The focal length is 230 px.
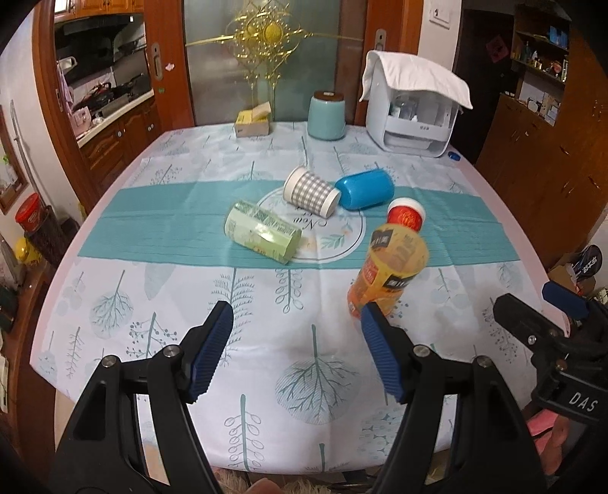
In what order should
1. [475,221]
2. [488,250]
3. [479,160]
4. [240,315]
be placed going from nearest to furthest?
1. [240,315]
2. [488,250]
3. [475,221]
4. [479,160]

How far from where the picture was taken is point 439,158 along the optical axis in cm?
77.5

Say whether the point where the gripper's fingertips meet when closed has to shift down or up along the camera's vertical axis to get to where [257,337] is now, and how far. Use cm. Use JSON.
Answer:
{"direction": "down", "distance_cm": 11.4}

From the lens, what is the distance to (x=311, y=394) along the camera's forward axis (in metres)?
0.274

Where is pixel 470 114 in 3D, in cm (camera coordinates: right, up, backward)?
(266.6, 193.1, -250.1)

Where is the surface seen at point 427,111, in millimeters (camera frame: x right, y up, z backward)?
(462, 459, -650)

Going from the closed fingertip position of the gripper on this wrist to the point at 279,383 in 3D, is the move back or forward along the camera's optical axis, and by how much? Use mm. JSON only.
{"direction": "forward", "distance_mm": 153}

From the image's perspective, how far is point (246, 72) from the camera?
0.778 metres

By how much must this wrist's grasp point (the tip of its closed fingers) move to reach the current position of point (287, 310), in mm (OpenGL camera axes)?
(-17, -79, -233)

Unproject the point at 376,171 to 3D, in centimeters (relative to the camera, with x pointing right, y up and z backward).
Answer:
(18.3, 15.8, -51.2)

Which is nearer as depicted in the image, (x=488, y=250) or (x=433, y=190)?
(x=488, y=250)

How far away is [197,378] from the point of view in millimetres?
68

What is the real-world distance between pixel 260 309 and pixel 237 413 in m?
0.172

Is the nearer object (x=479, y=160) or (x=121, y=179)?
(x=121, y=179)

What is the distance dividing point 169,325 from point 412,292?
43.2 centimetres

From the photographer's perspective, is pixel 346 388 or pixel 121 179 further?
pixel 121 179

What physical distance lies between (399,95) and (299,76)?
17.44 inches

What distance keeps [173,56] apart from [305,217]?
2.959 ft

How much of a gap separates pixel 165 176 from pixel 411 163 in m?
0.807

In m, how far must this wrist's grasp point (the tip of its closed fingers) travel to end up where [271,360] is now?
0.229

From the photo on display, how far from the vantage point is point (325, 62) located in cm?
76.5

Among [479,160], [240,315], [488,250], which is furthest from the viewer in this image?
[479,160]

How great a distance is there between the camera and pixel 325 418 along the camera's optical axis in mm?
249

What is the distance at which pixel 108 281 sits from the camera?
369 mm

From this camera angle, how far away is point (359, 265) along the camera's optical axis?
16.78 inches

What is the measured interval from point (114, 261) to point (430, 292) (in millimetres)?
667

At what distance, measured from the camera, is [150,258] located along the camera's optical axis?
41.6 centimetres
